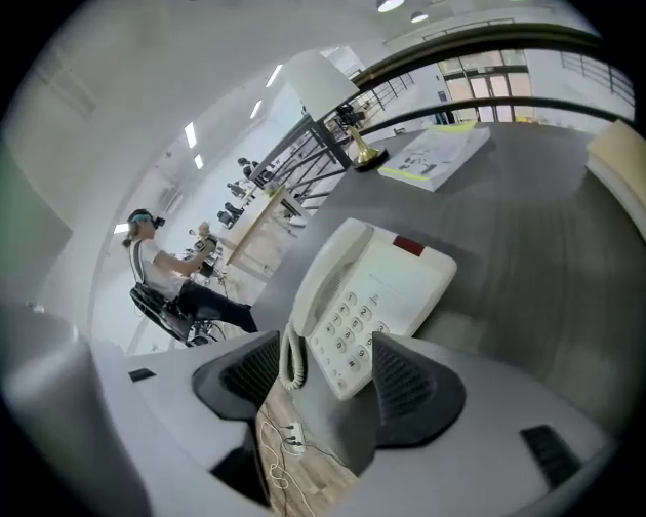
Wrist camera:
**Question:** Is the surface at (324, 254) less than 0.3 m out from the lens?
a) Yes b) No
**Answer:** a

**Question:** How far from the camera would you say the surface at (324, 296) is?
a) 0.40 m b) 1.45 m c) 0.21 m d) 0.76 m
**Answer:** c

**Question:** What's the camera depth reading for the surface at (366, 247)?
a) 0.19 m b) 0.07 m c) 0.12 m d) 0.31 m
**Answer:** a

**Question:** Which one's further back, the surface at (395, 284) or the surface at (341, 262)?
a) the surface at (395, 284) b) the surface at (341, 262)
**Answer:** b

